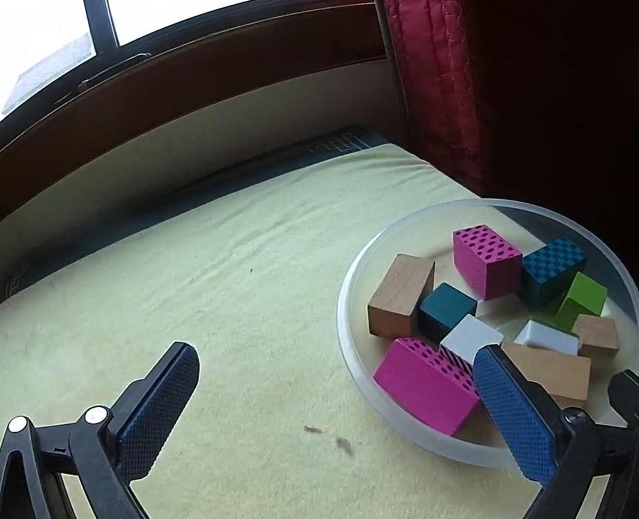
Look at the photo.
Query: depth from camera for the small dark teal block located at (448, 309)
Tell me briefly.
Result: 19.3 centimeters from the camera.
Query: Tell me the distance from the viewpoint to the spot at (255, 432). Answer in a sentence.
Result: I'd say 18.7 centimeters.
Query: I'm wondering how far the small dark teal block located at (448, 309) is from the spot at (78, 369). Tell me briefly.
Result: About 34.1 centimeters, straight-line.
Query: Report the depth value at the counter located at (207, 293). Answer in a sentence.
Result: It's about 29.9 centimeters away.
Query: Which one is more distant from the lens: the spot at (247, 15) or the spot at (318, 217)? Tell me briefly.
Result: Farther: the spot at (247, 15)
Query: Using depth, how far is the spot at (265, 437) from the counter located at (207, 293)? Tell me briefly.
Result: Around 15.8 centimeters.
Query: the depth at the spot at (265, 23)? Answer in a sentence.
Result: It's 40.6 centimeters away.
